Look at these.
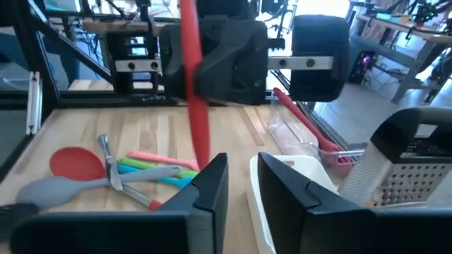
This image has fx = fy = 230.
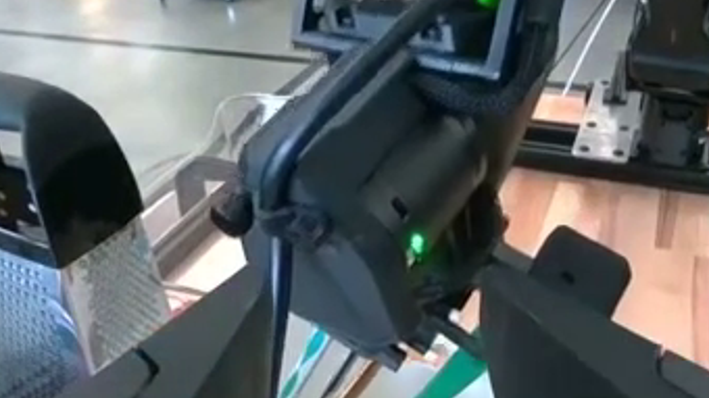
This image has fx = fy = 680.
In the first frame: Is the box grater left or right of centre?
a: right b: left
a
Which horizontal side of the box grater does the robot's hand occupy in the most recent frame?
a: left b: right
b
